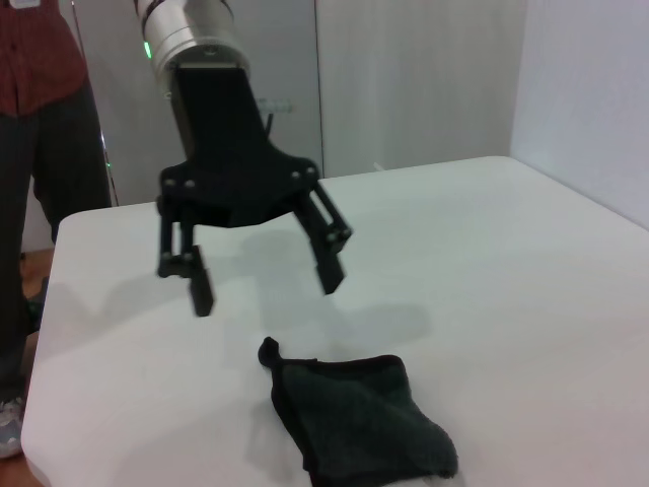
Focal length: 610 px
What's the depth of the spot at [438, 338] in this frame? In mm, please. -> roughly 484 millimetres
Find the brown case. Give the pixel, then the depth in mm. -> not in frame
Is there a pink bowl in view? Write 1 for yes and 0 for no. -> 0
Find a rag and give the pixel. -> [364, 416]
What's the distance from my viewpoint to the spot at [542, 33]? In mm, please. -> roughly 740 millimetres
